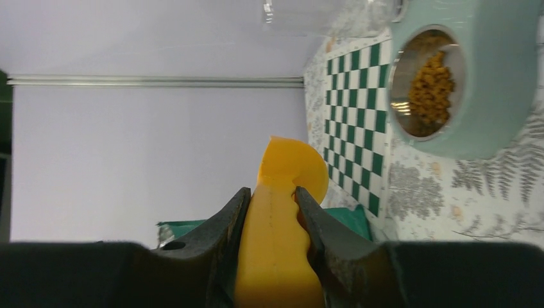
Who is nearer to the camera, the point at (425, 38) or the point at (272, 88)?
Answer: point at (425, 38)
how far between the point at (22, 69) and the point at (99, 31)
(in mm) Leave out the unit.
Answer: 372
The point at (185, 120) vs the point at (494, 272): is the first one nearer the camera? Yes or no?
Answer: no
